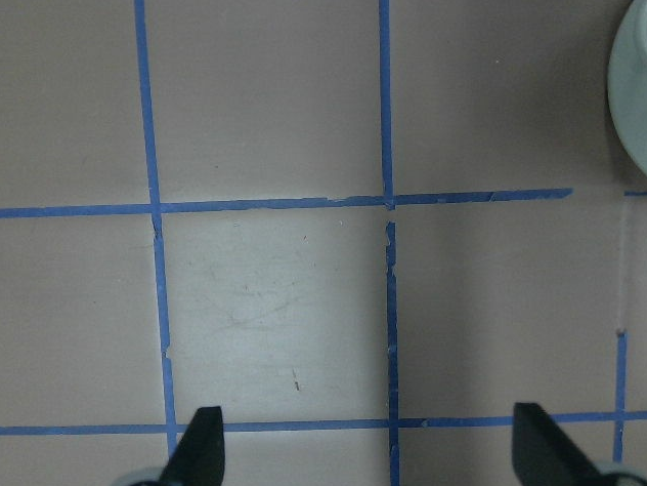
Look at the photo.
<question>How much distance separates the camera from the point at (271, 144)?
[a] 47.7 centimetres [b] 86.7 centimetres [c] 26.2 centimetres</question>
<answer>a</answer>
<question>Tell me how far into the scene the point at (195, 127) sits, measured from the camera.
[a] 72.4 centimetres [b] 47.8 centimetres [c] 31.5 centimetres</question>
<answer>b</answer>
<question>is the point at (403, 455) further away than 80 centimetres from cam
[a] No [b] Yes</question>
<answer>a</answer>
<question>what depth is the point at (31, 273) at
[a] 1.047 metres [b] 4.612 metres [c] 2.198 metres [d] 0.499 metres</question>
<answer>d</answer>
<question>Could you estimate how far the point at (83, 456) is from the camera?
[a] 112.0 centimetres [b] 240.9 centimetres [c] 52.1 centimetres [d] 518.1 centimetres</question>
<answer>c</answer>
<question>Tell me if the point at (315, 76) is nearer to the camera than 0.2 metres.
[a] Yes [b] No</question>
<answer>b</answer>
